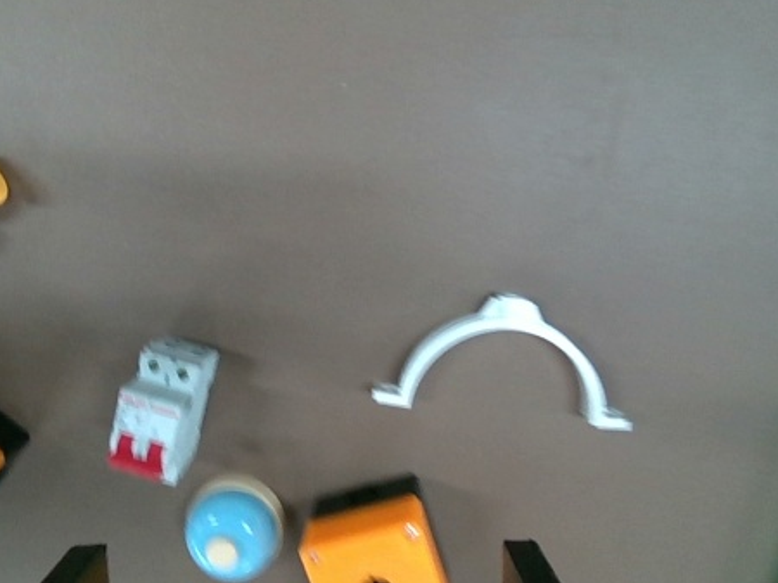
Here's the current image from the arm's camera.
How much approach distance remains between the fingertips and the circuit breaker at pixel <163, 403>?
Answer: approx. 0.208 m
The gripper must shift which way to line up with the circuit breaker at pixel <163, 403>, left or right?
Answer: left
